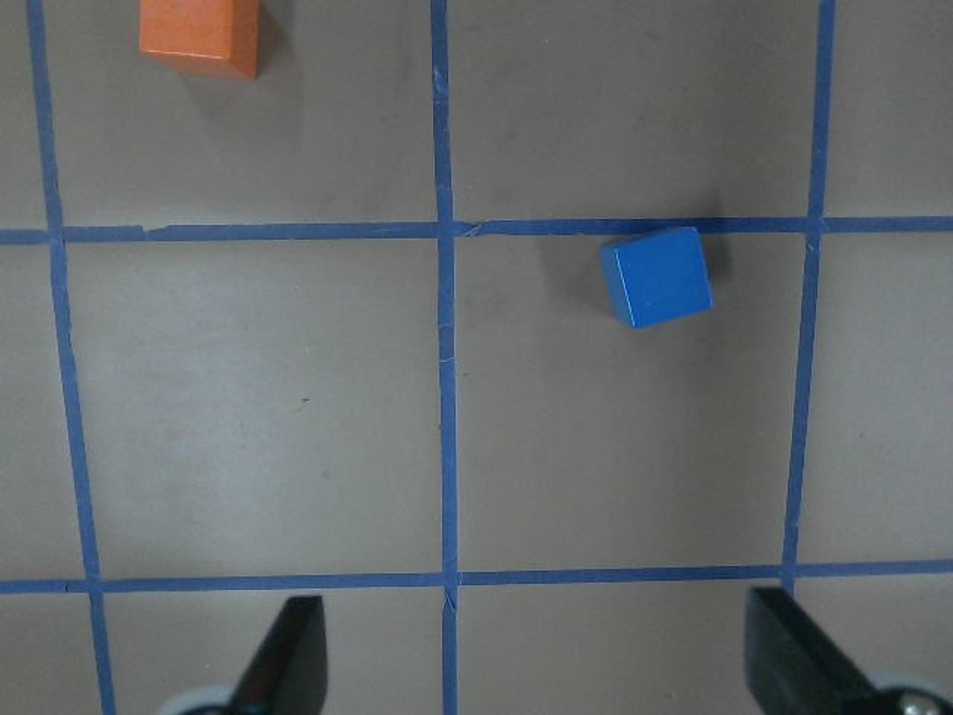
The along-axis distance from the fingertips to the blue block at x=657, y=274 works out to 25.0 centimeters.
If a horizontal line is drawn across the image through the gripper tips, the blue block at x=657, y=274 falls above it.
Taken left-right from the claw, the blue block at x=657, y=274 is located 9.0 centimeters right.
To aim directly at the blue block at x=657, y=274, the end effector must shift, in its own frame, up.
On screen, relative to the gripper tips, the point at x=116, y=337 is higher.
